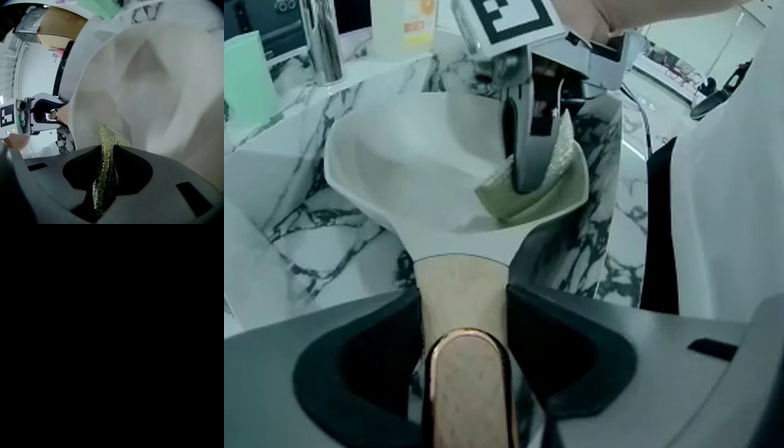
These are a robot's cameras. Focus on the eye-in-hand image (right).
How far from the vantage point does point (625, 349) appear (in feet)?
0.170

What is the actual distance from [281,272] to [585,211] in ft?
1.171

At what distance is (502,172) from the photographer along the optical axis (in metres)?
0.203

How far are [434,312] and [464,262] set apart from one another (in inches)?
1.24

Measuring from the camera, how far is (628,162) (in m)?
0.187

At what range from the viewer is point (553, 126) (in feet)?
0.572

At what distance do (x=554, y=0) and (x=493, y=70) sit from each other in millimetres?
84

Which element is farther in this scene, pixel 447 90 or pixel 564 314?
pixel 447 90

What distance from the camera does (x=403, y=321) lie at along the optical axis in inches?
3.05

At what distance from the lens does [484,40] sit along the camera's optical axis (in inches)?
4.70

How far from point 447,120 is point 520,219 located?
23.2 centimetres

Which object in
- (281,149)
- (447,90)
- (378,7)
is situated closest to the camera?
(281,149)

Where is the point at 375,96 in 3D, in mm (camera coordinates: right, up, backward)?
(-185, 187, -249)

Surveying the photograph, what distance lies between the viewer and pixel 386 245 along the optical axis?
253 millimetres

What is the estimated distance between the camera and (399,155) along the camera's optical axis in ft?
0.972

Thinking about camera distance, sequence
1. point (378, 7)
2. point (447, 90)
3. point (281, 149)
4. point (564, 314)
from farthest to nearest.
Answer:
1. point (447, 90)
2. point (378, 7)
3. point (281, 149)
4. point (564, 314)

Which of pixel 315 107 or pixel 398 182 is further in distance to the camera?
pixel 398 182

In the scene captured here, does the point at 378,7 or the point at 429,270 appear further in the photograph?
the point at 378,7

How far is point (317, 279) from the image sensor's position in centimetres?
20.6

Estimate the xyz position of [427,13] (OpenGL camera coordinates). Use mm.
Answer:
(-105, 326, -230)

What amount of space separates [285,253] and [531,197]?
0.315m

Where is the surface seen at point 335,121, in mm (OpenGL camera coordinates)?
(-207, 124, -202)

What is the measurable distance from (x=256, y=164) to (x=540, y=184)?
316 mm
